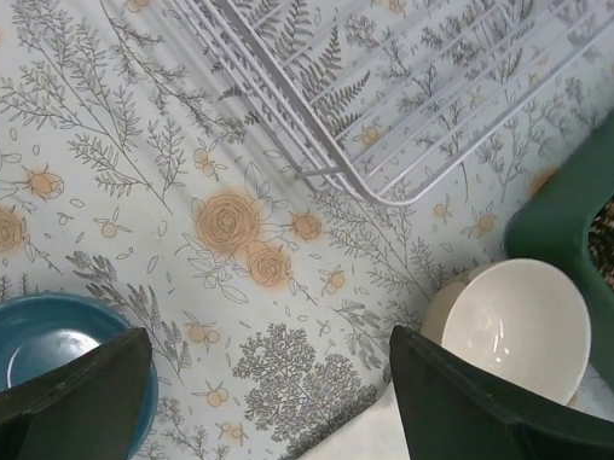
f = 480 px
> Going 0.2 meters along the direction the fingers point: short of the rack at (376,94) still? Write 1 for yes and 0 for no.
1
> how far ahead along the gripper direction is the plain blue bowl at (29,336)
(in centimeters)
7.6 centimeters
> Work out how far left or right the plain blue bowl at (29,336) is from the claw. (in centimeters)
14.9 centimeters left
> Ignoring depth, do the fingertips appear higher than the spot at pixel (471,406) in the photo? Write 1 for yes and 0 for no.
1
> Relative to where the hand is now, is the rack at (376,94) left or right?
Right
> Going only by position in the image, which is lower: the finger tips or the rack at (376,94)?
The finger tips
